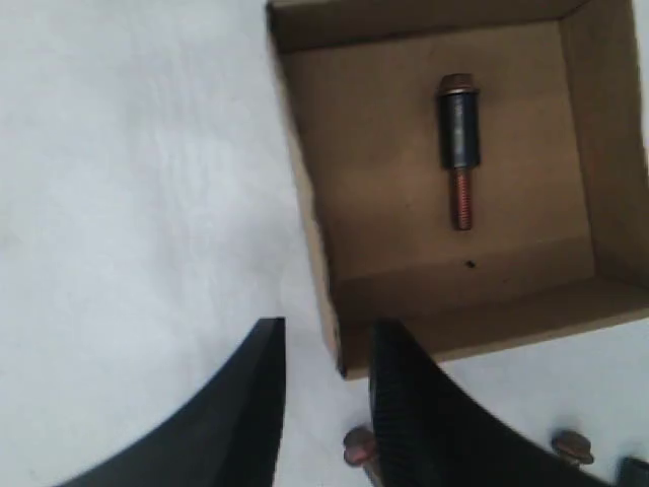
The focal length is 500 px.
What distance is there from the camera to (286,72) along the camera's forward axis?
0.268 m

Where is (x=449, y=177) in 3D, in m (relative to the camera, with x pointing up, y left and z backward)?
(0.025, -0.070, -0.282)

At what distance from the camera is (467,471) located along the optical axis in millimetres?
61

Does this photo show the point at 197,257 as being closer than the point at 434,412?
No

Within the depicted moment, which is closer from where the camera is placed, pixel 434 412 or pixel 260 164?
pixel 434 412

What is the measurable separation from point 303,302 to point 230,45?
14.7 centimetres

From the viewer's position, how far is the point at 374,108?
0.275m

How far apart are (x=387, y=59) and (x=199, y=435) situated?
245mm

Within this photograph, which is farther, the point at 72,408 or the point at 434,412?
the point at 72,408

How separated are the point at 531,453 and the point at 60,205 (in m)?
0.259

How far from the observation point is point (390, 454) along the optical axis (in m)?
0.096

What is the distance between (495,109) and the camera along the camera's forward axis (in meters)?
0.286

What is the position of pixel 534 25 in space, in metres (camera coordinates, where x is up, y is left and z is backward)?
(0.112, -0.120, -0.290)

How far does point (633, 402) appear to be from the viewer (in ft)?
1.073

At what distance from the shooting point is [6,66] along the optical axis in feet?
0.812

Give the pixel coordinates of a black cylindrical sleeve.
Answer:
(458, 130)

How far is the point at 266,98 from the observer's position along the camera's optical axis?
0.897 feet

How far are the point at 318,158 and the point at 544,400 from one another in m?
0.208
